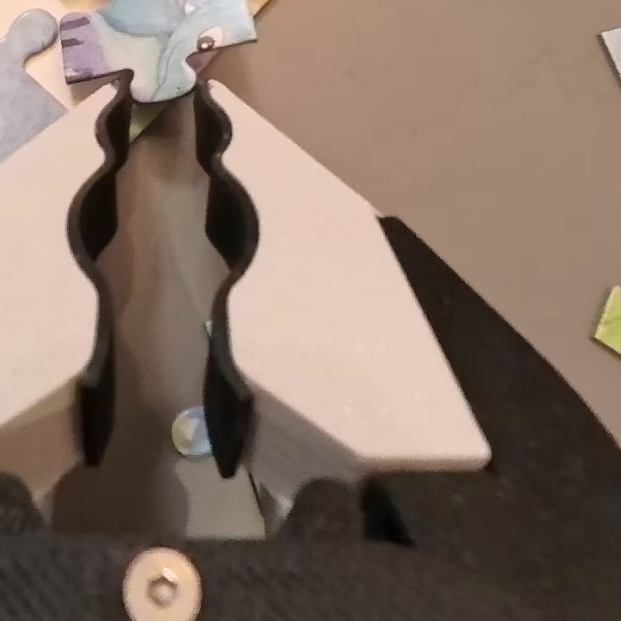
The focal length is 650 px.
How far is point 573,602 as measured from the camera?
0.067 metres

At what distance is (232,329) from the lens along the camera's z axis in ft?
0.260

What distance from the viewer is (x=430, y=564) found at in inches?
2.44

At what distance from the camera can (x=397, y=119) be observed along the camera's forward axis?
0.181 m

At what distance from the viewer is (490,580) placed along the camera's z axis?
0.066 meters

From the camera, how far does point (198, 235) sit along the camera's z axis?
6.29 inches

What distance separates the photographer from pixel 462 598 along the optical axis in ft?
0.199

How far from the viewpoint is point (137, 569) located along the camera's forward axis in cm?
5.6
